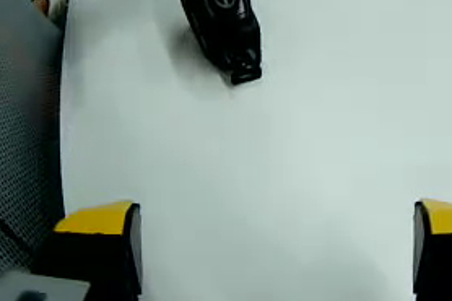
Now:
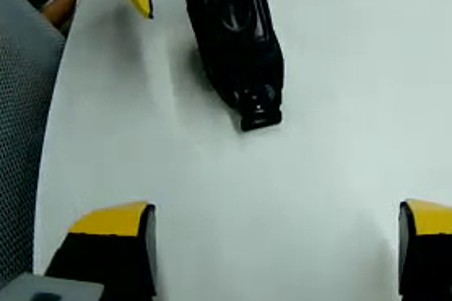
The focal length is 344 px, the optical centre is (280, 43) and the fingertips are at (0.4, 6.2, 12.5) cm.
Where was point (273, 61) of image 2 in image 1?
[253, 32]
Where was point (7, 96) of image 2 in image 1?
[15, 86]
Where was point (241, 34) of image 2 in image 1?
[229, 10]
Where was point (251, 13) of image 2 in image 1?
out of view
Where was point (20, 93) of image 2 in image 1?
[27, 82]
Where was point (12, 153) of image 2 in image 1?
[25, 136]
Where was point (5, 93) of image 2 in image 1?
[13, 83]
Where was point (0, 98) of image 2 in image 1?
[9, 87]
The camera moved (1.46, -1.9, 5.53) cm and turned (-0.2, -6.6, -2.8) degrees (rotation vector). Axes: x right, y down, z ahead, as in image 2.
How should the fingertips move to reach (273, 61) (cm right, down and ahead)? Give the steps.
Same point in image 1: (253, 32)
Lens distortion: small
Corrected for the turn = (253, 32) rotated by (0.2, 6.6, 2.8) degrees = (293, 30)
Shift in y = 30 - 61 = -31 px
Pixels from centre = 30 - 43 = -13 px
Depth = (focal length * move down - pixels from centre * move ahead) / shift = (344 * (-1.9) - (-13) * 5.53) / (-31) = (-653.6 - (-71.89)) / (-31) = -581.71 / (-31) = 18.8 cm
Right of the camera = (x - centre x) * depth / focal length = (273 - 280) * 18.8 / 344 = -0.4 cm
Down from the camera = (y - centre y) * depth / focal length = (61 - 43) * 18.8 / 344 = 1.0 cm
Offset = (right, down, depth) - fingertips = (-0.4, 1.0, 18.8) - (0.4, 6.2, 12.5) = (-0.8, -5.2, 6.3) cm
If I closed now, would that point be between the fingertips? no
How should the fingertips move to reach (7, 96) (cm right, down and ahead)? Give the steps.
Same point in image 1: (15, 86)
Lens distortion: too large to triangulate
Depth: about 20.0 cm
Right of the camera: about -20.9 cm
Down from the camera: about 4.1 cm
Offset = (right, down, depth) - fingertips = (-20.9, 4.1, 20.0) - (0.4, 6.2, 12.5) = (-21.3, -2.1, 7.5) cm
If I closed now, would that point be between the fingertips? no
